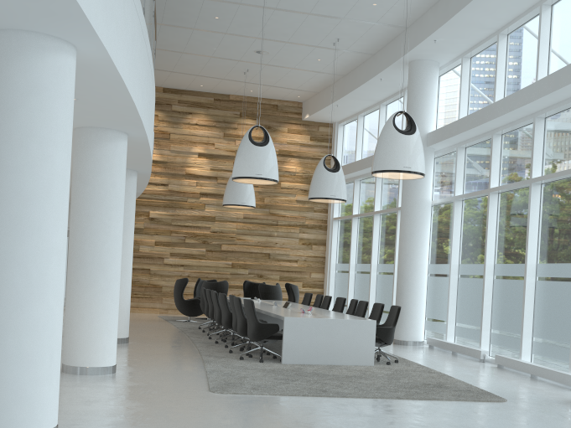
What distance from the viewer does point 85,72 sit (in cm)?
684

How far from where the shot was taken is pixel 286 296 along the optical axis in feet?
74.8

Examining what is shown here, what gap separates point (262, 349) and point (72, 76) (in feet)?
21.7

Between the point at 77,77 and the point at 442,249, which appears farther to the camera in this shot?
the point at 442,249

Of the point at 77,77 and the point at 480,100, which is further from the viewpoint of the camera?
the point at 480,100

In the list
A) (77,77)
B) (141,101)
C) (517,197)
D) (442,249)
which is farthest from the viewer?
(442,249)

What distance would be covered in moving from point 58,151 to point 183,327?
474 inches

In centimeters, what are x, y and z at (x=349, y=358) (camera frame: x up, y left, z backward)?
(-228, -100, -1153)

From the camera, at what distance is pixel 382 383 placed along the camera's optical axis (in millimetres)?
9720

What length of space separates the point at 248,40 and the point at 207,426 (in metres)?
12.5

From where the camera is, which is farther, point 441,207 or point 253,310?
point 441,207

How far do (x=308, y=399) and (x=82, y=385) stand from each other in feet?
8.48

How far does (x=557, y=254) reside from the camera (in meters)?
11.5

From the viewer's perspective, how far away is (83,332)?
930 cm

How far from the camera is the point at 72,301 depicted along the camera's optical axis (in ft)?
30.8

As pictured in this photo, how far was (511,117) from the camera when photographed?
12.8m

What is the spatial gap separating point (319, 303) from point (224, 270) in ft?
21.1

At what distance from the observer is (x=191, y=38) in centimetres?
1772

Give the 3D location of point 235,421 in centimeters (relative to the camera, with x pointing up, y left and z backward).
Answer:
(-194, 47, -682)

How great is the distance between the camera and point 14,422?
5516 mm

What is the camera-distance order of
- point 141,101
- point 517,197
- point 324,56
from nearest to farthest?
point 141,101 < point 517,197 < point 324,56

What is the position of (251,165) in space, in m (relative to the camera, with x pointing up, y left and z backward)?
(0.87, 0.60, -13.64)

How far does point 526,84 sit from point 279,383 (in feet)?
23.7
